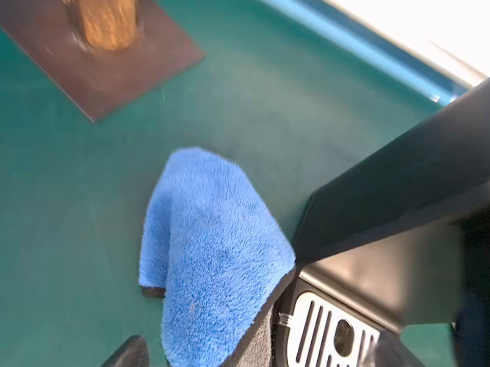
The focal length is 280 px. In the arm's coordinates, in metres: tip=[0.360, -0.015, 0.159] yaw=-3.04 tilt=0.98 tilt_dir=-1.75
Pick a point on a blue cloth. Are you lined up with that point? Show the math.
Blue cloth: at (211, 253)
Where the gripper would land if it went straight down: (216, 317)
Error right in the image ≈ -0.004 m
Error up in the image ≈ 0.031 m
Image right, in the arm's axes = (cos(yaw), sin(yaw)) = (cos(-3.04), sin(-3.04)) = (-0.995, -0.101)
Image up, in the arm's axes = (-sin(yaw), cos(yaw)) = (0.101, -0.995)
Move = error right × image right + error up × image up = -0.004 × (-0.995, -0.101) + 0.031 × (0.101, -0.995) = (0.007, -0.030) m
New position = tip + move = (0.360, -0.015) + (0.007, -0.030) = (0.367, -0.045) m
Length of the move = √(0.007² + (-0.030)²) = 0.031 m
Lined up (within 0.02 m)? 0.031 ≥ 0.02, so no
